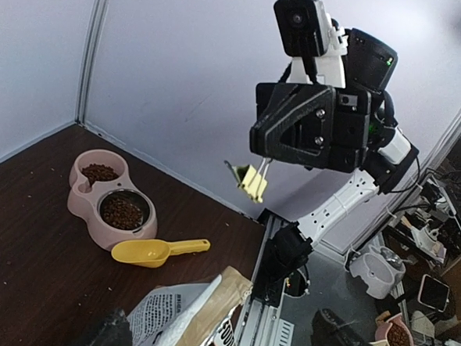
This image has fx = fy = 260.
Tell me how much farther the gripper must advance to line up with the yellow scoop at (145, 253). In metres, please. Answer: 0.333m along the approach axis.
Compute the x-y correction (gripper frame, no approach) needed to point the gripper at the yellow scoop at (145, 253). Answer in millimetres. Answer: Go 149mm to the left and 231mm down.
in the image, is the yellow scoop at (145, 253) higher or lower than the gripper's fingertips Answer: The yellow scoop at (145, 253) is higher in the image.
